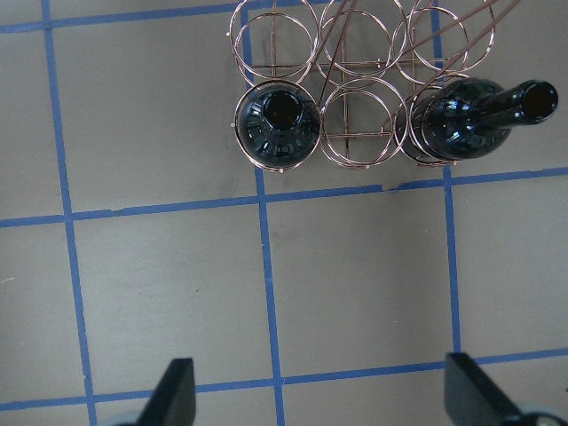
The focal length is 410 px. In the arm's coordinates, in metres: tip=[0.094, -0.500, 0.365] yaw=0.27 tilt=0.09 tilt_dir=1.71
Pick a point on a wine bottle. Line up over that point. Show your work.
Wine bottle: pixel (468, 117)
Going straight down, the gripper lands at: (293, 255)
Error right in the picture ≈ 0.142 m
Error up in the picture ≈ 0.134 m
Picture right, in the arm's axes = (cos(yaw), sin(yaw)) = (cos(0.27), sin(0.27)) = (0.964, 0.267)
Picture up, in the arm's axes = (-sin(yaw), cos(yaw)) = (-0.267, 0.964)
Move = error right · picture right + error up · picture up = 0.142 · (0.964, 0.267) + 0.134 · (-0.267, 0.964) = (0.101, 0.167) m
New position = tip + move = (0.094, -0.500) + (0.101, 0.167) = (0.195, -0.333) m
Distance to move = √(0.101² + 0.167²) = 0.195 m
Lined up before moving (within 0.02 m)? 0.195 ≥ 0.02, so no
